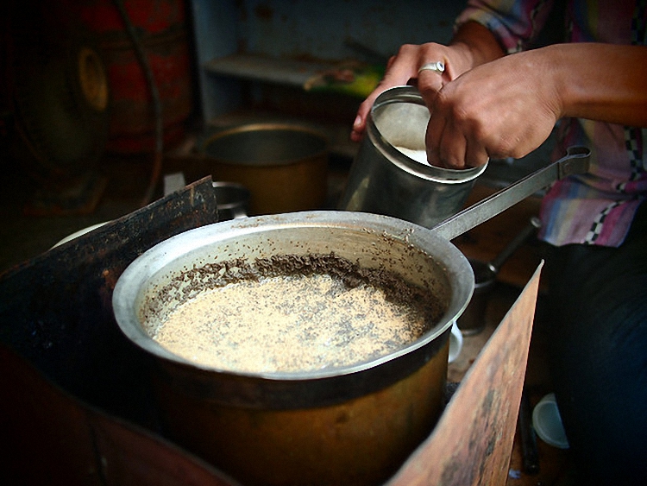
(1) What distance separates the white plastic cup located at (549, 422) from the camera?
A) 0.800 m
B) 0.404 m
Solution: A
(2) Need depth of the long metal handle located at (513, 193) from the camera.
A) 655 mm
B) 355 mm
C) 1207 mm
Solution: A
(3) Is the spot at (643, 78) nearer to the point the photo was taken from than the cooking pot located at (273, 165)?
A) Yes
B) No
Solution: A
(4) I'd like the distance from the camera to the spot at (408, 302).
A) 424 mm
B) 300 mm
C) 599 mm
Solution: C
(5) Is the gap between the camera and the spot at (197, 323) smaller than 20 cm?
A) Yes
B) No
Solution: B
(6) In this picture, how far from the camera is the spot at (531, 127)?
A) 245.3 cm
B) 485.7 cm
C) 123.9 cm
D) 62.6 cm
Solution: D
